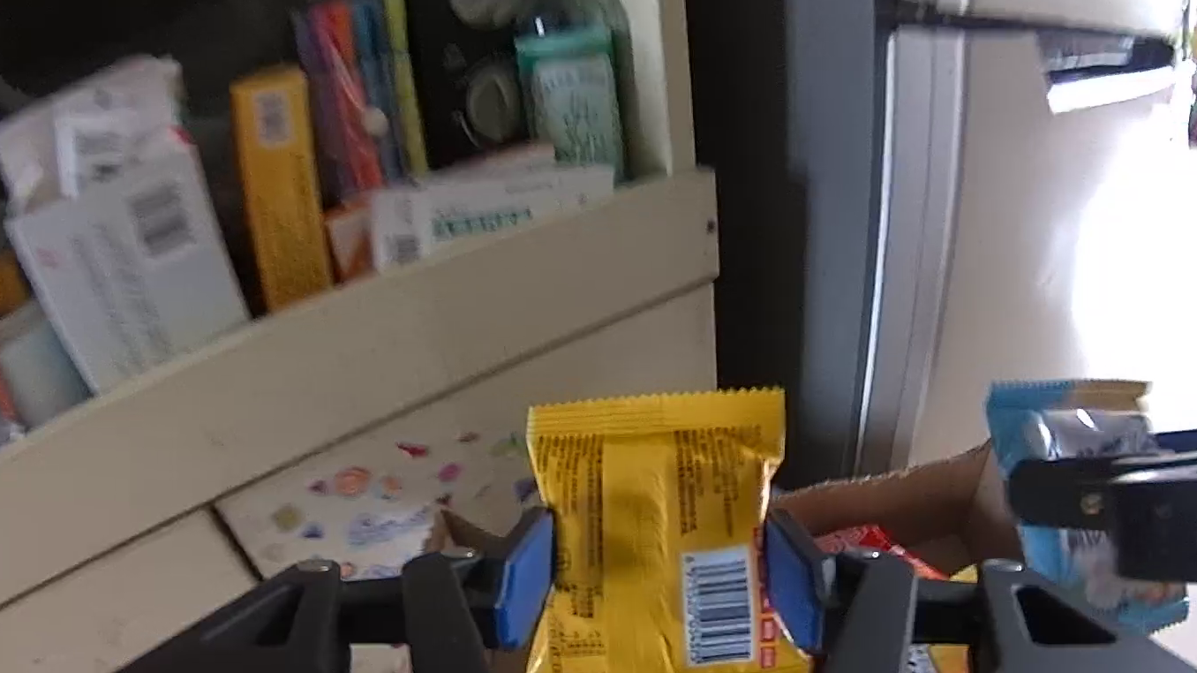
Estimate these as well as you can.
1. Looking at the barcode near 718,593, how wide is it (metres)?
Approximately 0.015 m.
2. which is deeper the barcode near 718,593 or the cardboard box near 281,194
The cardboard box.
